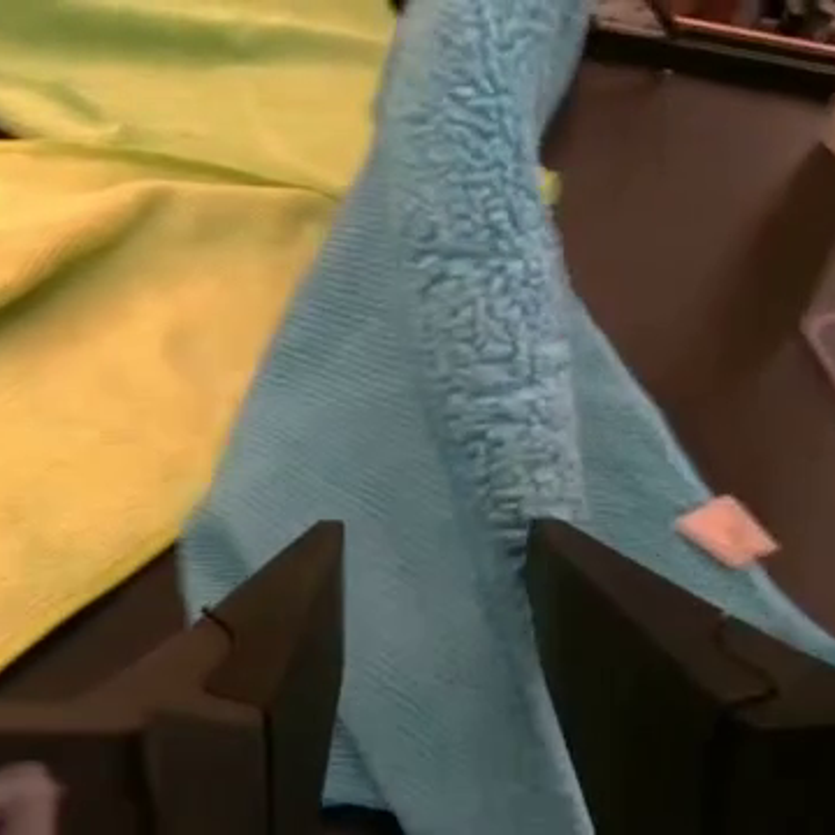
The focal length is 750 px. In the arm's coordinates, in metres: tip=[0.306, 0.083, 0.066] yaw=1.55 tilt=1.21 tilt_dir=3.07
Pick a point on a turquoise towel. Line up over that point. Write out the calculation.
Turquoise towel: at (476, 349)
Where the gripper would land: (388, 697)
Offset right in the picture ≈ 0.007 m
Offset up in the picture ≈ 0.031 m
Picture right, in the arm's axes = (cos(yaw), sin(yaw)) = (cos(1.55), sin(1.55)) = (0.021, 1.000)
Picture up, in the arm's axes = (-sin(yaw), cos(yaw)) = (-1.000, 0.021)
Move = offset right × picture right + offset up × picture up = 0.007 × (0.021, 1.000) + 0.031 × (-1.000, 0.021) = (-0.031, 0.008) m
Target = tip + move = (0.306, 0.083) + (-0.031, 0.008) = (0.275, 0.091) m
Distance to move = √((-0.031)² + 0.008²) = 0.032 m
Lined up before the move (within 0.02 m)? 0.032 ≥ 0.02, so no
